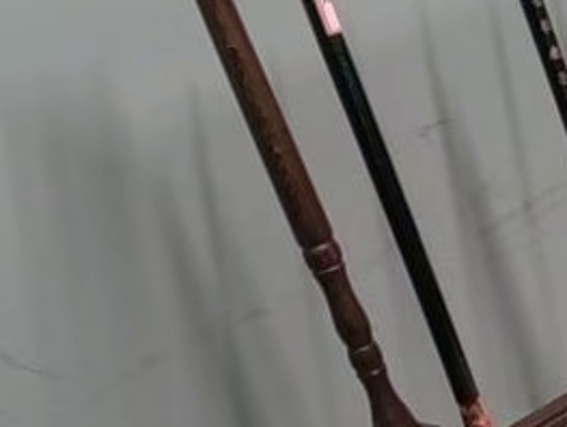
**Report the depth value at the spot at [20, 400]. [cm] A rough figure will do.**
Close to 42 cm.

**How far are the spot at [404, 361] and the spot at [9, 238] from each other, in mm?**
About 218 mm apart.

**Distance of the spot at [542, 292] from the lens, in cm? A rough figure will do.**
50 cm, roughly.

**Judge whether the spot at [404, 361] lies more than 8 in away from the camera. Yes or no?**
Yes.

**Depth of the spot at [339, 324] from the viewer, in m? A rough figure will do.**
The camera is 0.33 m from the spot at [339, 324].

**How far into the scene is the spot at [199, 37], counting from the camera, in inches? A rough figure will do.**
Close to 17 in.

